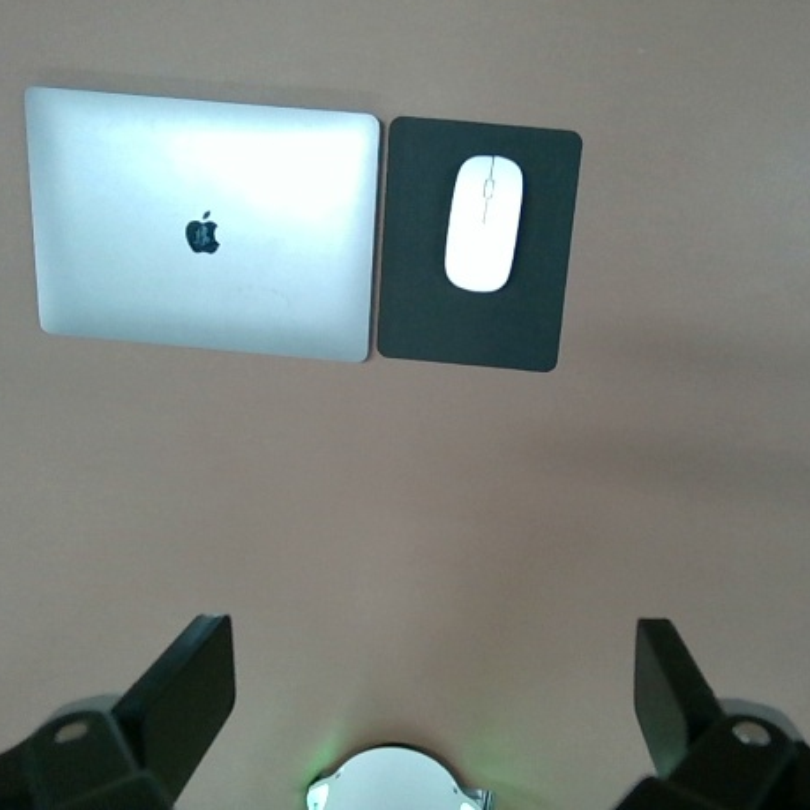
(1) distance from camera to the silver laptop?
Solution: It's about 60 cm away.
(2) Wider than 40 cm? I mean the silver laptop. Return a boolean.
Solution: False
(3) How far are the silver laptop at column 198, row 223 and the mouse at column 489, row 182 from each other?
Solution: About 26 cm apart.
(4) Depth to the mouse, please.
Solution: Around 58 cm.
